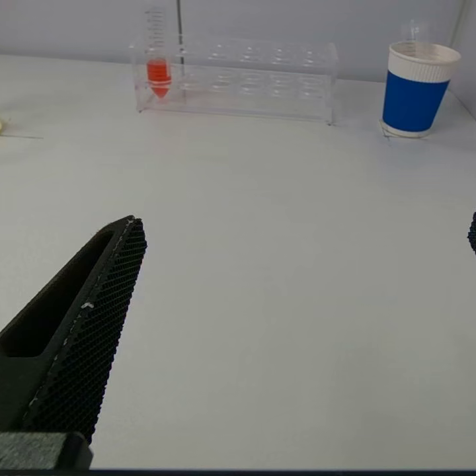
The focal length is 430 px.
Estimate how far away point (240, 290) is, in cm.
29.7
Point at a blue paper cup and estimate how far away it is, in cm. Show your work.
Pixel: (422, 61)
Edges: (416, 137), (426, 43)
Apparent size = sqrt((426 - 416)^2 + (137 - 43)^2) = 95 px
True size ≈ 10.8 cm
Depth = focal length * true size / apparent size = 430 * 10.8 / 95 = 48.9 cm
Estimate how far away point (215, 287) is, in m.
0.298
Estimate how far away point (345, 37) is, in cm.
63.8
